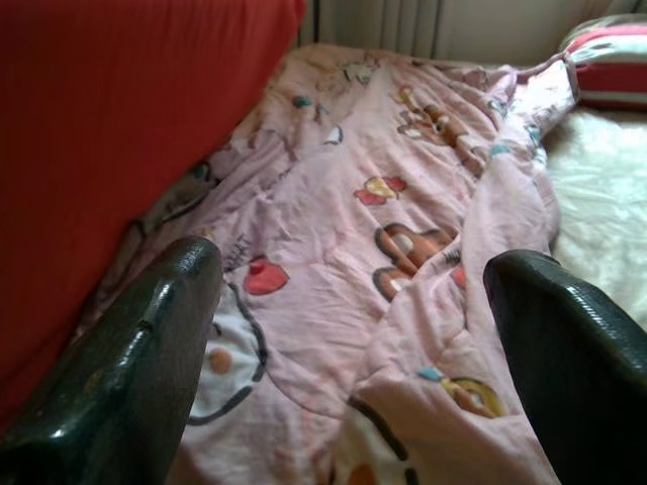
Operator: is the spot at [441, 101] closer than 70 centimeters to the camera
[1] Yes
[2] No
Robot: [2] No
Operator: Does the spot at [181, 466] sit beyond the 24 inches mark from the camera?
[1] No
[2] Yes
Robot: [1] No
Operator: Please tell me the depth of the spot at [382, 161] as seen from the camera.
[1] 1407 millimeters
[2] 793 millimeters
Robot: [2] 793 millimeters
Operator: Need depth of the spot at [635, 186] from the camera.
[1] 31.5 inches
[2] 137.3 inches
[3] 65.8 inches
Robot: [1] 31.5 inches
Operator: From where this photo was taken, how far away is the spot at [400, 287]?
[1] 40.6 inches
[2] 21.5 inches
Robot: [2] 21.5 inches
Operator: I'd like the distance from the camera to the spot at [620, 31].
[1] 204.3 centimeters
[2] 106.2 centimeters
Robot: [2] 106.2 centimeters
